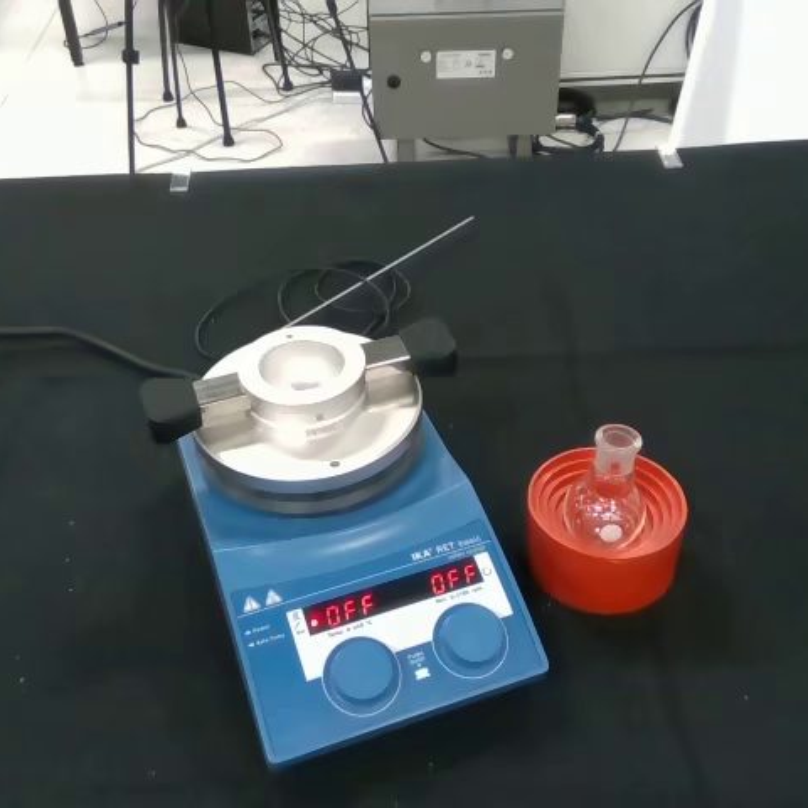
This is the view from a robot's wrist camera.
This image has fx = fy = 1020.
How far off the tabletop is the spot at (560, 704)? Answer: 0.0 inches
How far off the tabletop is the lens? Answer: 19.6 inches
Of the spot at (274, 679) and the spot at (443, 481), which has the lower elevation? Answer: The spot at (274, 679)
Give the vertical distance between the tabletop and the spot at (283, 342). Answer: 4.6 inches
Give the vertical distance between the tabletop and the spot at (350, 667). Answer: 1.7 inches
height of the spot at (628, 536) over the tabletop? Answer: 1.6 inches
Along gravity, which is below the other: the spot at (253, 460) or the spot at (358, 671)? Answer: The spot at (358, 671)
